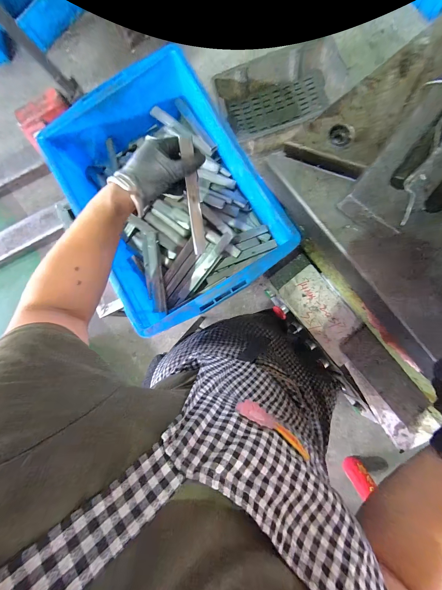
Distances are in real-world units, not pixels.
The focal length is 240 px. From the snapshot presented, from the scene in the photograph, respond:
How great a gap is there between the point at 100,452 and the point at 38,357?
11.5cm

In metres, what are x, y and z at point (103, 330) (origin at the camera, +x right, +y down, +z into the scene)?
(-0.618, 0.187, 1.248)

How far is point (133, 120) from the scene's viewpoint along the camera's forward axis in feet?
1.925

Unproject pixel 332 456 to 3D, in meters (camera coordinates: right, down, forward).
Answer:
(0.575, 0.829, 1.225)

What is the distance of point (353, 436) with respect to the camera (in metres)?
1.184

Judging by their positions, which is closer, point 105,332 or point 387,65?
point 387,65

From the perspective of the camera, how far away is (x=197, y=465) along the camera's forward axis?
0.156 m

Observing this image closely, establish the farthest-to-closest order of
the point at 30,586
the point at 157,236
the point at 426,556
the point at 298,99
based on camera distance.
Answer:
the point at 298,99
the point at 157,236
the point at 426,556
the point at 30,586

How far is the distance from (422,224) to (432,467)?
31.4 cm

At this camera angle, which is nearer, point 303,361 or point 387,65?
point 387,65

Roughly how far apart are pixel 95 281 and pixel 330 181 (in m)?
0.381

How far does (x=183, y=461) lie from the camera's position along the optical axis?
0.152 m

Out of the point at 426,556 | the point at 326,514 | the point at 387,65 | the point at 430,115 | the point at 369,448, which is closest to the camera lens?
the point at 326,514

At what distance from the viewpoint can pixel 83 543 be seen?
0.366 feet

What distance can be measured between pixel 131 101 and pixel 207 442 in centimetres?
71.1

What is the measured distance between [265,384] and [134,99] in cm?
68.1

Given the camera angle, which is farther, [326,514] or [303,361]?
[303,361]

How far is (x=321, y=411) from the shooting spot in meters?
0.524

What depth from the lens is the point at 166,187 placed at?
13.34 inches

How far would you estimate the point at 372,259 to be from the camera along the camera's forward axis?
0.356m

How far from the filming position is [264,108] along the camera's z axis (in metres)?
1.335

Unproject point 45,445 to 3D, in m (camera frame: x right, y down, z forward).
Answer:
(-0.093, 0.080, 0.126)
